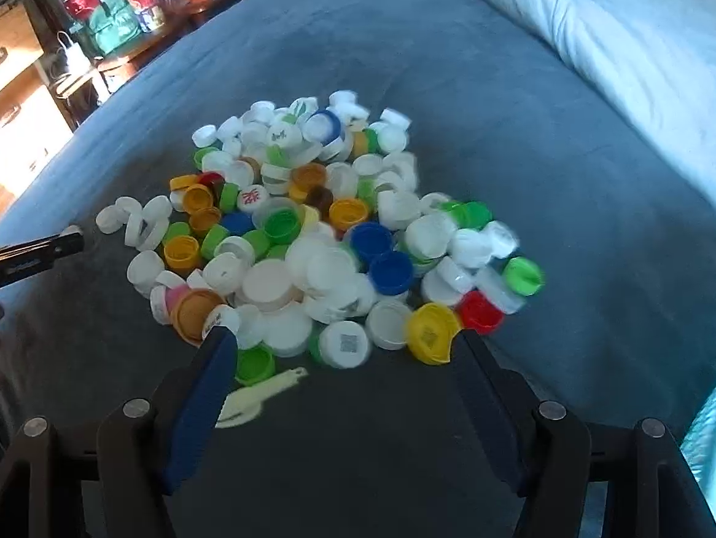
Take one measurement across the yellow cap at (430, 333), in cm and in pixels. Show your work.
Actual span ≈ 3.9 cm
Endpoints: (420, 361), (442, 305)
Span in the image = sqrt((442 - 420)^2 + (361 - 305)^2) = 60 px
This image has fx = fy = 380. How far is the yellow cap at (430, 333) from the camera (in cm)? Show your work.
Distance from the camera = focal length * actual span / span in the image = 380 * 3.9 / 60 = 24.7 cm
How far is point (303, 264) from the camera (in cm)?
24.6
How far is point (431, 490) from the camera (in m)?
0.179
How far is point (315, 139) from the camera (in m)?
0.356
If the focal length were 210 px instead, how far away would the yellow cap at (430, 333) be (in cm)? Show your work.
Distance from the camera = focal length * actual span / span in the image = 210 * 3.9 / 60 = 13.7 cm
